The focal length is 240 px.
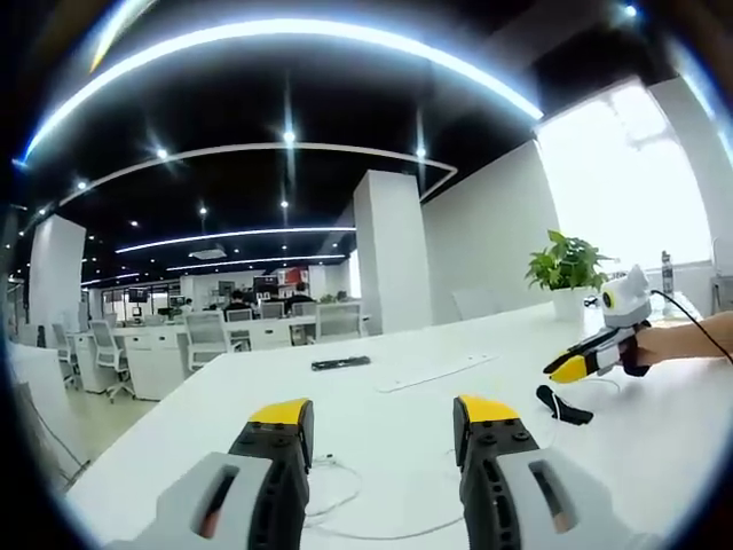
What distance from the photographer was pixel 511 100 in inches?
57.54

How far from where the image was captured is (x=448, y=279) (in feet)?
11.792

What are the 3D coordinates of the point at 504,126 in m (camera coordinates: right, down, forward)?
(1.445, -1.866, 2.055)

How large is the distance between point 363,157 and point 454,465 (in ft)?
10.900

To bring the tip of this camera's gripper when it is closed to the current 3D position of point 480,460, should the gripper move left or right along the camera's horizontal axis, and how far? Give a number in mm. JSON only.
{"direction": "right", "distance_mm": 33}

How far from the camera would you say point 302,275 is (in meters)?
4.892

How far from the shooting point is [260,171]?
9.188 feet

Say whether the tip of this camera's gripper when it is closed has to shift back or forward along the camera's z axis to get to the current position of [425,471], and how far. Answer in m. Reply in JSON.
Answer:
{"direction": "forward", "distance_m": 0.035}

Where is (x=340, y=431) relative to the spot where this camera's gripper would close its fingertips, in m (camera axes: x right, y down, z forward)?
(-0.041, 0.114, 0.122)

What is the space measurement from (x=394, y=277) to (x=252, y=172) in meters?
2.450

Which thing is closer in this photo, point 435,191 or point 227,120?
point 227,120

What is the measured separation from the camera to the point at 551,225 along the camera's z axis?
6.470ft

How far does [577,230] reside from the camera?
1.737 m

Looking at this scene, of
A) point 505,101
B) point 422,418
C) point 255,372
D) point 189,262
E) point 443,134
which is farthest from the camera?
point 189,262

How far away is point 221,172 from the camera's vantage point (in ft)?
8.434

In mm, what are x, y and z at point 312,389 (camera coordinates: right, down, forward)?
(-119, 178, 400)

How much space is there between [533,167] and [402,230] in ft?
5.954

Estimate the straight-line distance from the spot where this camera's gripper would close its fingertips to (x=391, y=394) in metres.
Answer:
0.252

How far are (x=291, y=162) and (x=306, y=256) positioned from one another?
2900 millimetres

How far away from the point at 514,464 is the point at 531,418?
216 mm

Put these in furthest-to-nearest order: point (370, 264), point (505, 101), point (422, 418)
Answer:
point (370, 264), point (505, 101), point (422, 418)

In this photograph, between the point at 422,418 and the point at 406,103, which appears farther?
the point at 406,103

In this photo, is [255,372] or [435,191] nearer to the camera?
[255,372]

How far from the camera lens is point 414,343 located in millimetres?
750

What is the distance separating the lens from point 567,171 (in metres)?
1.696

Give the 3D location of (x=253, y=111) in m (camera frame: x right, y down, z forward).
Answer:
(-1.254, -1.783, 1.718)

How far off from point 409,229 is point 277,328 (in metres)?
1.989
